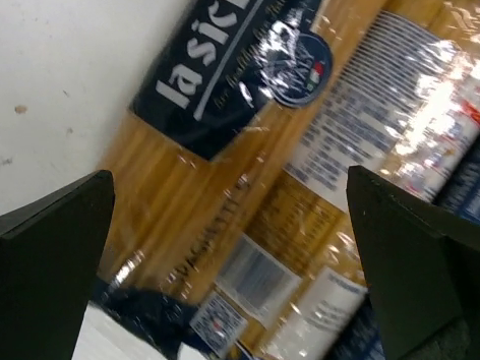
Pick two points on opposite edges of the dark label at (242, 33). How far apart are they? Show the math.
True span ≈ 6.5 cm
Opposite edges: (193, 3), (324, 83)
Span in the image = √((324 − 193)² + (83 − 3)²) = 153 px
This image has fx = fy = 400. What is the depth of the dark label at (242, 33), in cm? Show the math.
Depth = focal length × true span / span in the image = 400 × 6.5 / 153 = 17.0 cm
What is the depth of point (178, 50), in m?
0.168
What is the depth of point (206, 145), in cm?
16.4
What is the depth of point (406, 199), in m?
0.106
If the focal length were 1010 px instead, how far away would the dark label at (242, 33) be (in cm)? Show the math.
Depth = focal length × true span / span in the image = 1010 × 6.5 / 153 = 42.9 cm
